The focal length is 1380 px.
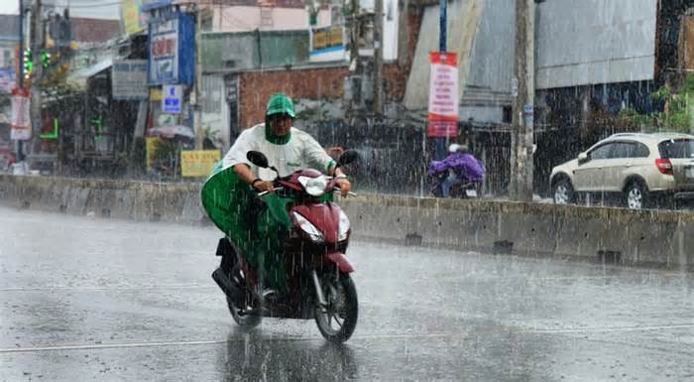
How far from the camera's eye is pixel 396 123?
42.5 meters

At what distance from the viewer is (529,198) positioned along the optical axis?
24.1 meters

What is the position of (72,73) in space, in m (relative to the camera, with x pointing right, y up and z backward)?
(-12.84, 5.48, -64.44)

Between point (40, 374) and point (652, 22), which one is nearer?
point (40, 374)

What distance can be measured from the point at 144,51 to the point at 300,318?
2147 inches

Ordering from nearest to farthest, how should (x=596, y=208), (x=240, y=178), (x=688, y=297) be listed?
(x=240, y=178)
(x=688, y=297)
(x=596, y=208)

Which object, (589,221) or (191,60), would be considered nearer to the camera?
(589,221)

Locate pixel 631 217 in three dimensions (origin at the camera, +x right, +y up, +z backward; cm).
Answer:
(322, -30, -1559)

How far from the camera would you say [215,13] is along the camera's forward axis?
63.3 m

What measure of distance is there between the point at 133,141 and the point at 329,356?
54.5m

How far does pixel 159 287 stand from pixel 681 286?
4800mm

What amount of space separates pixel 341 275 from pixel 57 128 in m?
57.1

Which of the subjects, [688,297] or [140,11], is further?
[140,11]

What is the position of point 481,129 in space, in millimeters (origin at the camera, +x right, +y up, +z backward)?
(3943, 1804, -40375)

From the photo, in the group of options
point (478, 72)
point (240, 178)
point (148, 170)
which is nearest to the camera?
point (240, 178)

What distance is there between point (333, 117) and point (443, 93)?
17.1m

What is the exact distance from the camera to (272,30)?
5616 cm

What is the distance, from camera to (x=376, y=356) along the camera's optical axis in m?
8.08

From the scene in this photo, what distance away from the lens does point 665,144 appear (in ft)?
80.7

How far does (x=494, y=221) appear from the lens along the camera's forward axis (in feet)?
58.3

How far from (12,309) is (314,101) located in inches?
1523

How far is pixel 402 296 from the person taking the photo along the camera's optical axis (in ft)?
38.1

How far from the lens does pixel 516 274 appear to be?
13961 mm
